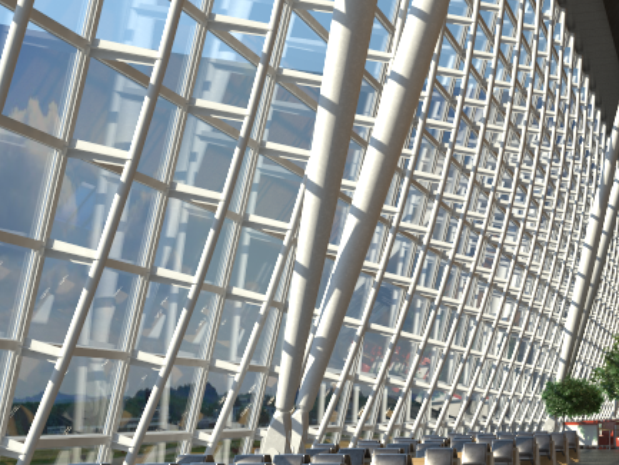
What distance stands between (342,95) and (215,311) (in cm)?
397

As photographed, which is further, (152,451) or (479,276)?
(479,276)

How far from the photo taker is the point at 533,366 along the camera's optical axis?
46707 millimetres

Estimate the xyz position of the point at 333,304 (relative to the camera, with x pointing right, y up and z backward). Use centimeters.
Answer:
(37, -109, -1906)

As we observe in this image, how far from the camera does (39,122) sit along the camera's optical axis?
13.5 metres

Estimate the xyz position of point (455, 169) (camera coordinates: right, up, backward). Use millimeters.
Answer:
(3643, 1546, -31692)

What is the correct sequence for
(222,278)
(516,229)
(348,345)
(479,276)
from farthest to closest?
(516,229)
(479,276)
(348,345)
(222,278)

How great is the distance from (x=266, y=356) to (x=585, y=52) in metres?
27.2

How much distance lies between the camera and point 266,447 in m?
18.0

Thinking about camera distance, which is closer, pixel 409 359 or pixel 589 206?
pixel 409 359

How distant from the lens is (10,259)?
13418 millimetres

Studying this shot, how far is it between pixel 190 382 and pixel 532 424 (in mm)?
39537

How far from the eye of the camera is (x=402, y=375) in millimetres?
30856

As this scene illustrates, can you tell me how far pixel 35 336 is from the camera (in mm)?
14159

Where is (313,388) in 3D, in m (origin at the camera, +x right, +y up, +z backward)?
(0.06, -2.34, -18.79)

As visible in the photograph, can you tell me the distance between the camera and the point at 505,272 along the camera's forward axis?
4133 centimetres

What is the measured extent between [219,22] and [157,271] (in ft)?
10.8

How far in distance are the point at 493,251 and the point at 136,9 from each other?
82.4 ft

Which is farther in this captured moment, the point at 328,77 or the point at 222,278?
the point at 222,278

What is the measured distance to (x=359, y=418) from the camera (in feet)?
91.5

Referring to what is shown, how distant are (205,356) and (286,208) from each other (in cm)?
329

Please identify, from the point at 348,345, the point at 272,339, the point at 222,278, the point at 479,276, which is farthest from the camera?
the point at 479,276

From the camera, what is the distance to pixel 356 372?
26922 mm
